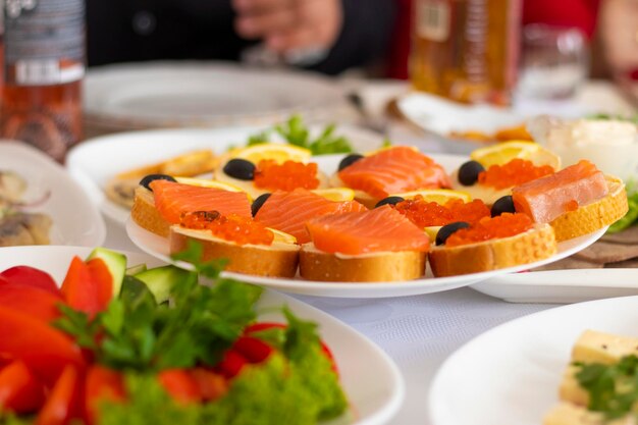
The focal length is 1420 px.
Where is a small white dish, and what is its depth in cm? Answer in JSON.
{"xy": [355, 288], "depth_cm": 67.7}
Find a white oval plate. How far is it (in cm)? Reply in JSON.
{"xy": [164, 147], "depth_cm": 106.2}
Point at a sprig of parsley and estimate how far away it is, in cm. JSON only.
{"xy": [164, 325], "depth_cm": 62.4}
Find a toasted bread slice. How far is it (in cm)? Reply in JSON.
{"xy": [360, 266], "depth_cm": 68.6}
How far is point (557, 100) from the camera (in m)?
1.29
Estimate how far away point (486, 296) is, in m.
0.78
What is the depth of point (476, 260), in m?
0.69
